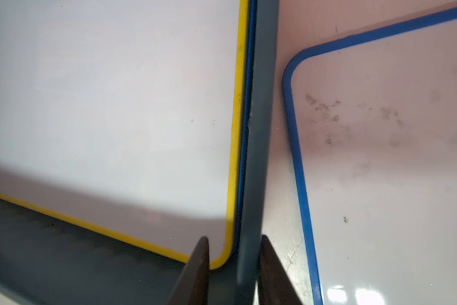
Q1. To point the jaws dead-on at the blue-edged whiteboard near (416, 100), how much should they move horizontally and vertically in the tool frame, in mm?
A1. About 109mm right and 45mm up.

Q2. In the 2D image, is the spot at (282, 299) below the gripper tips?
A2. Yes.

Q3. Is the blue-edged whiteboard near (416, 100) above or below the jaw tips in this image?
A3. The blue-edged whiteboard near (416, 100) appears above the jaw tips in the image.

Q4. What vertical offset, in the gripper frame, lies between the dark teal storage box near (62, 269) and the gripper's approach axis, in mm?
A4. Estimate: 65mm down.

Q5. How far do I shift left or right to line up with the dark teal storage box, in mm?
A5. Just about 126mm left.

